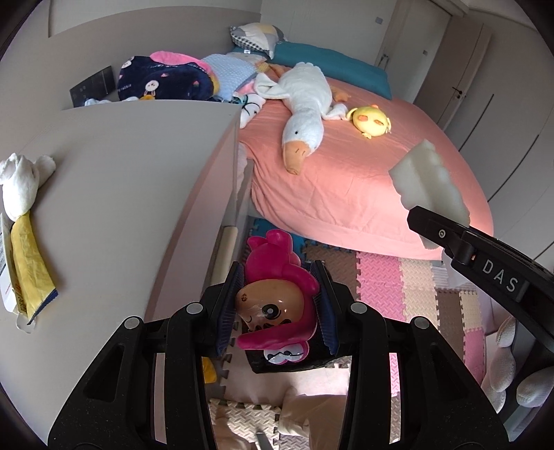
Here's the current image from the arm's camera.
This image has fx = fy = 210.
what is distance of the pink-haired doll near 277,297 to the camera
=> approx. 8.6 cm
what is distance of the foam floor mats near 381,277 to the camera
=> approx. 98.8 cm
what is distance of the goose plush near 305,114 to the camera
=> approx. 68.8 cm
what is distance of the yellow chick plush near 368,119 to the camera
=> approx. 85.0 cm
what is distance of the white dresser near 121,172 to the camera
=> approx. 17.7 cm
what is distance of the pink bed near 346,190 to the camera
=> approx. 75.1 cm
